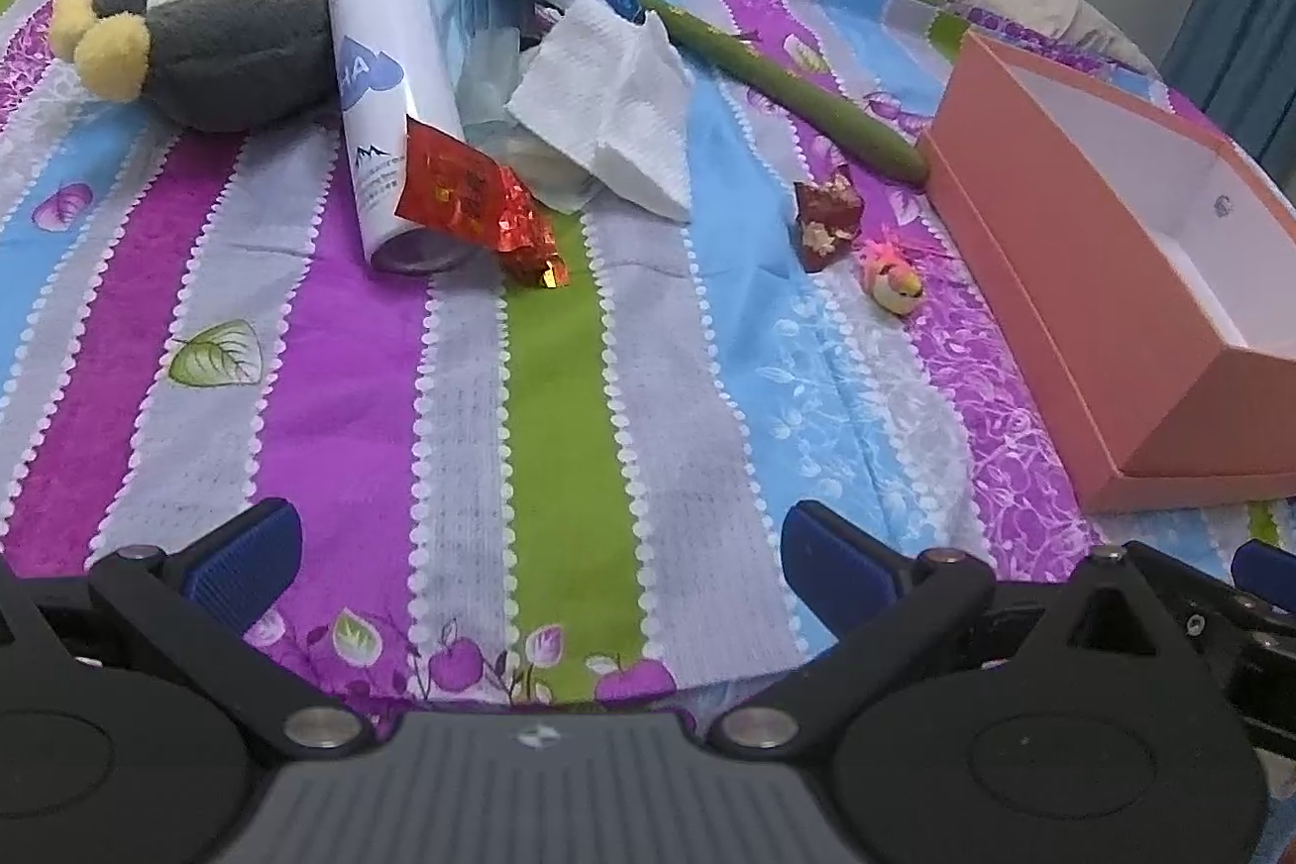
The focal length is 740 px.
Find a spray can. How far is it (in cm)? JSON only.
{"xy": [387, 100], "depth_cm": 35.7}
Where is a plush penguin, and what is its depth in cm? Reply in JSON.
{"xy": [219, 41], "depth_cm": 35.7}
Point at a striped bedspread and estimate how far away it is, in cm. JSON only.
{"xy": [546, 407], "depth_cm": 31.8}
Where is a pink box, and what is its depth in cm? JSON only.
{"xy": [1140, 269], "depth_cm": 27.5}
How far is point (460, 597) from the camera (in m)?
0.256
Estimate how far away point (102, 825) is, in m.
0.040
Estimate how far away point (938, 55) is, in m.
0.682
